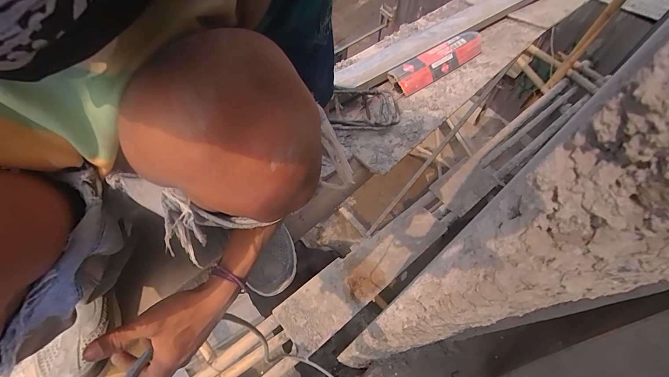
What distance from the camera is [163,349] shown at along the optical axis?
1.074ft

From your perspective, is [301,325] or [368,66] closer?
[368,66]

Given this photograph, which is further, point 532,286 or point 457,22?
point 457,22

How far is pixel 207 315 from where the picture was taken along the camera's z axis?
347 mm

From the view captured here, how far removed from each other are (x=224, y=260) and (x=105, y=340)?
129 mm

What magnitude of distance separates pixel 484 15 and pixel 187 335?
1112 mm

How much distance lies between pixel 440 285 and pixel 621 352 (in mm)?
1464

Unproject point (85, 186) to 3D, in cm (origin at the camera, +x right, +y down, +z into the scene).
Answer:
(-19.6, -0.2, 25.1)

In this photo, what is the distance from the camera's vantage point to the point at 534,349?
0.829m

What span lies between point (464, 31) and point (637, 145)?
3.014 feet

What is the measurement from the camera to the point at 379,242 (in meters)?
2.667

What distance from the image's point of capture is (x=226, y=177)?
16.9cm

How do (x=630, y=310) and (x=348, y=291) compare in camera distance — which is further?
(x=348, y=291)

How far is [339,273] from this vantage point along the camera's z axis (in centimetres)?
255.9

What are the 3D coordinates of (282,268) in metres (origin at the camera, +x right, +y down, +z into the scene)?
(-0.080, 0.124, 0.497)

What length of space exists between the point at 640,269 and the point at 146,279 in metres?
0.582

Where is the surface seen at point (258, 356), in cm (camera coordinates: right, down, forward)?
(-53.1, 117.1, 222.3)

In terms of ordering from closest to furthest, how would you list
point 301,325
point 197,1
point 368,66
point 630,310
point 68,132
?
point 197,1
point 68,132
point 630,310
point 368,66
point 301,325

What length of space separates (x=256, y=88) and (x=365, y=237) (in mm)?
2646

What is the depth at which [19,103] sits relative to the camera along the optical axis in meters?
0.192

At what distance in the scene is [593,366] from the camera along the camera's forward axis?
1.178 meters

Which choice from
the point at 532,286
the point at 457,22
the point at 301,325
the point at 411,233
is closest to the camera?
the point at 532,286

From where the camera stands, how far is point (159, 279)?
51.2 cm
